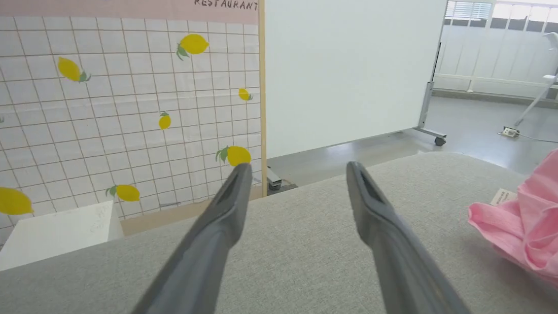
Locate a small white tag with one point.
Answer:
(501, 197)

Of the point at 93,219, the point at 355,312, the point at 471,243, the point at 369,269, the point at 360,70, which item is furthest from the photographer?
the point at 360,70

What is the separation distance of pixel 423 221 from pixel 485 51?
3407 millimetres

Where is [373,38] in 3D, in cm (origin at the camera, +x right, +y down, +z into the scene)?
(43.8, -55.1, 111.5)

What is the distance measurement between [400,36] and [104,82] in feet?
4.116

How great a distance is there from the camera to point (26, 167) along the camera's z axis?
58.9 cm

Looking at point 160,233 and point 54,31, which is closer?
point 160,233

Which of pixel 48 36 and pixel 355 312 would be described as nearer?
pixel 355 312

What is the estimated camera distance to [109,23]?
1.832 ft

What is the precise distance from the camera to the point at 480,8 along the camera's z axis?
2.471 m

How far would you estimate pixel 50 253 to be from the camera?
0.524 m

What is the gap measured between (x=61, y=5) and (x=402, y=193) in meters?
0.761

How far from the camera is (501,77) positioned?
8.664ft

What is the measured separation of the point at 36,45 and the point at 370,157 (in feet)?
4.327

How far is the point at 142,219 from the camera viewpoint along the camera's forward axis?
30.50 inches

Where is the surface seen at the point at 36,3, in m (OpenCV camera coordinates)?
(-0.497, -0.315, 0.488)

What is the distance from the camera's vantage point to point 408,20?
3.831 feet

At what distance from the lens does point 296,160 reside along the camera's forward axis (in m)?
1.260
